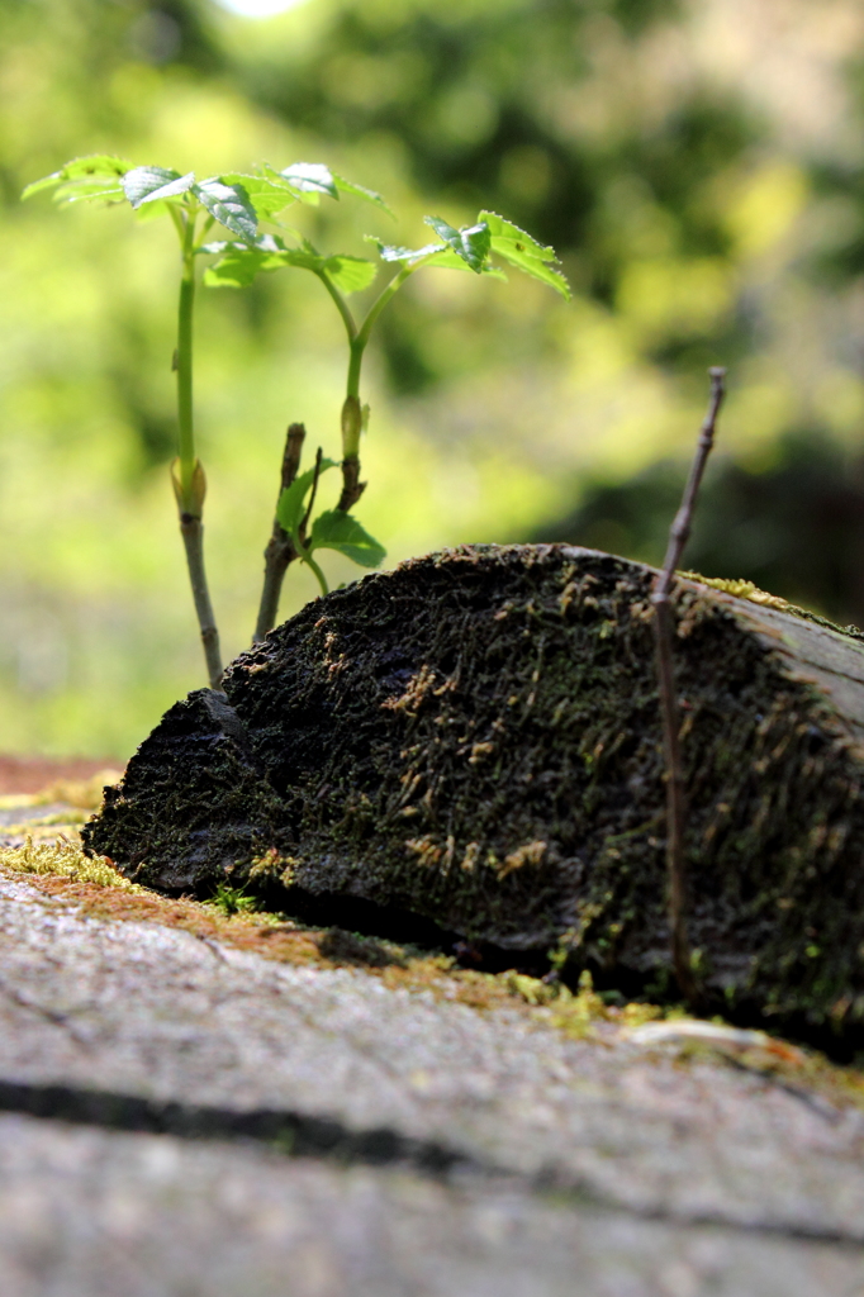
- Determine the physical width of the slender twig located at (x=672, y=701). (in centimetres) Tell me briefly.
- My estimate is 0.3 cm.
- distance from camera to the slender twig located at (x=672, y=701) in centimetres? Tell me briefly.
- Depth: 28.5 cm.
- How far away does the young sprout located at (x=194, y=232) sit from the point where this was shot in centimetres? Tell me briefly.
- The young sprout located at (x=194, y=232) sits about 38.9 cm away.
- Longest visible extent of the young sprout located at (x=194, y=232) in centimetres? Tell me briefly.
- That's around 13.7 cm.
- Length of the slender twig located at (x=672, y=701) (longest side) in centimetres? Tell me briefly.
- About 12.8 cm, I think.
